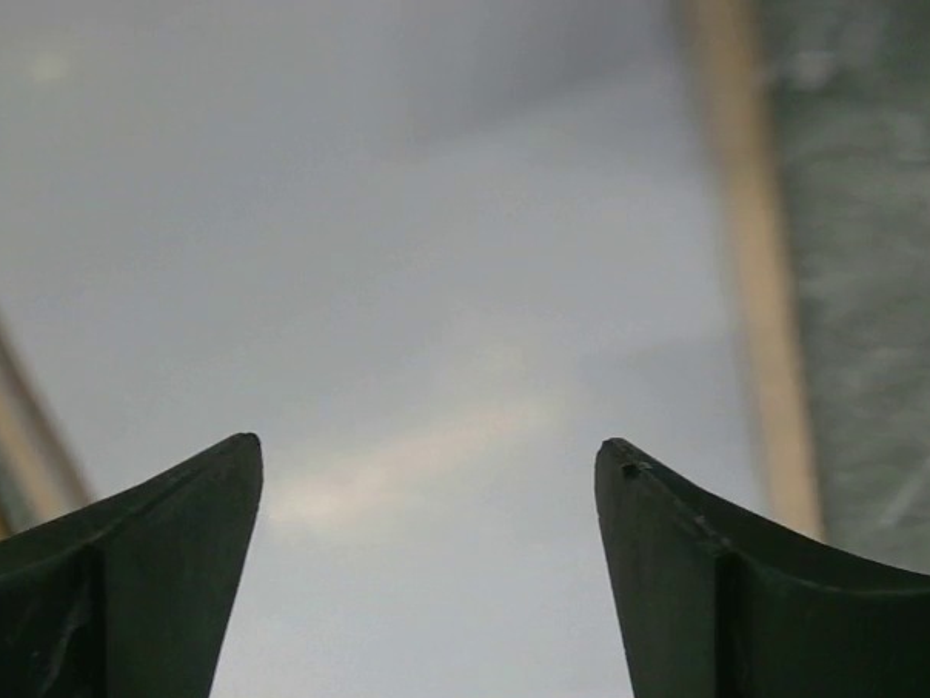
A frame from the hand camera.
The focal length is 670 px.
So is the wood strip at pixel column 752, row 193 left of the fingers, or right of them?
right

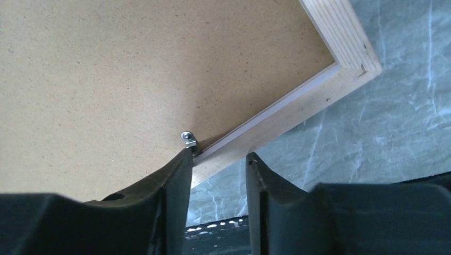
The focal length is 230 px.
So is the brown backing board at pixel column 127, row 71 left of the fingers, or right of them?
left

